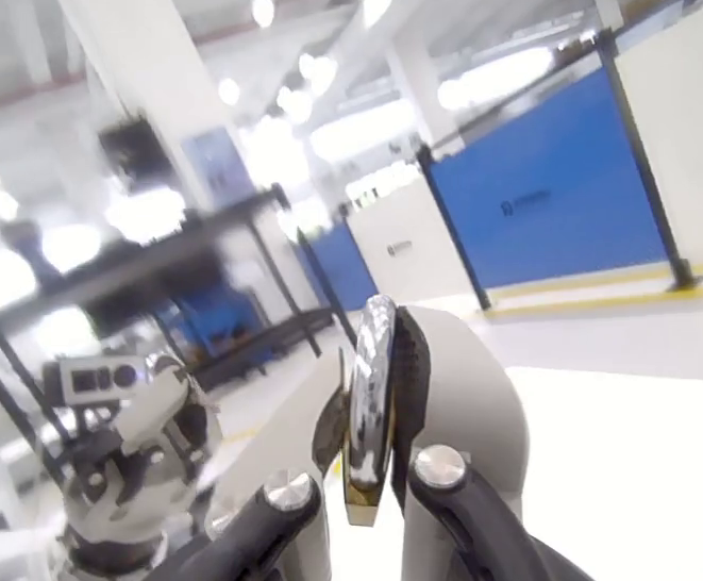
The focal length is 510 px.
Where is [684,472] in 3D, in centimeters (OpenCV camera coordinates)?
(27.2, 14.7, 38.3)

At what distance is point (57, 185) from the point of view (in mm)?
4646

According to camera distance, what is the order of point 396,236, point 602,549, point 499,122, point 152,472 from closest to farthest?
point 152,472
point 602,549
point 499,122
point 396,236

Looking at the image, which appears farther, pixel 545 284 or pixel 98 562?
pixel 545 284

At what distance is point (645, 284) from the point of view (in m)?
2.502

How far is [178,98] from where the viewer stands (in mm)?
2881

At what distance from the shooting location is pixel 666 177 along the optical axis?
7.192 feet

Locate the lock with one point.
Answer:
[362, 467]

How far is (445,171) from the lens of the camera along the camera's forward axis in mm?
3391

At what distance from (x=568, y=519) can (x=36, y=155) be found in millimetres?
5180

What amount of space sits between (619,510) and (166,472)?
343mm

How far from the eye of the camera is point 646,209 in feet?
7.662

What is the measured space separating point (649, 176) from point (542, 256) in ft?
2.822

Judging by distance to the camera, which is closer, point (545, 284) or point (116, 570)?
point (116, 570)

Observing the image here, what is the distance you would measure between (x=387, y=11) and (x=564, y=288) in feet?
10.634

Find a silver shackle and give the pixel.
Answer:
[378, 349]

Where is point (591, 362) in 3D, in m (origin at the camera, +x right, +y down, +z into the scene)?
(1.004, 0.296, 2.070)

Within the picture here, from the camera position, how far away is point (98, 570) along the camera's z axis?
1.014ft

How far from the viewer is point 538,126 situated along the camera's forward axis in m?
2.634
